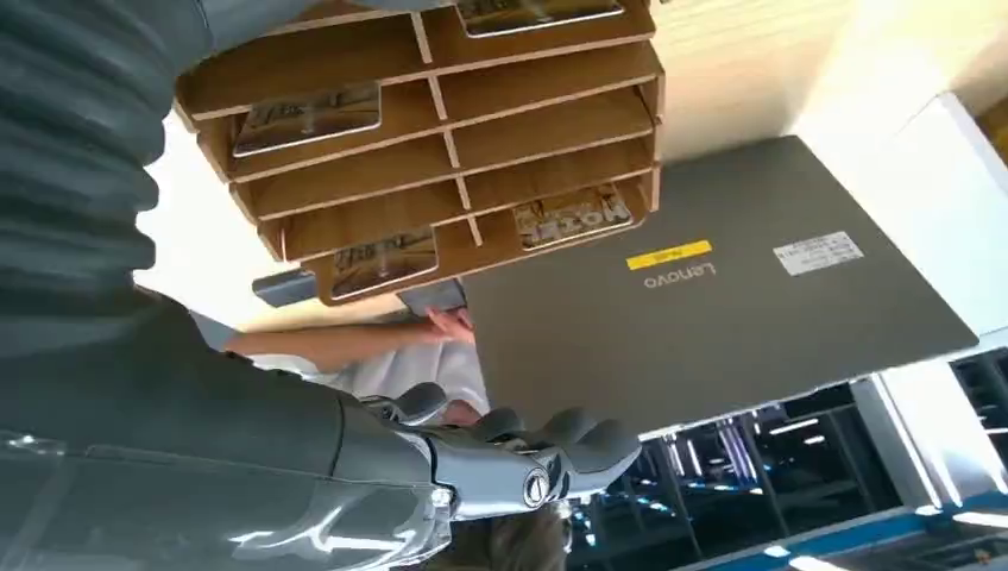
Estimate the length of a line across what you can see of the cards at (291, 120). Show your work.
Physical span ≈ 5.6 cm
Edge pixels: (238, 132), (380, 102)
Apparent span = √((380 - 238)² + (132 - 102)²) = 145 px
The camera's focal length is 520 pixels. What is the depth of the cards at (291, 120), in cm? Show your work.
Distance from the camera = focal length × physical span / apparent span = 520 × 5.6 / 145 = 20.1 cm
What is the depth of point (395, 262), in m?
0.252
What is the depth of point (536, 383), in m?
0.385
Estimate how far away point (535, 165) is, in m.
0.269
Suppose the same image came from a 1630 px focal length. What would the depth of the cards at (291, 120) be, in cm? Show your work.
Distance from the camera = focal length × physical span / apparent span = 1630 × 5.6 / 145 = 63.0 cm
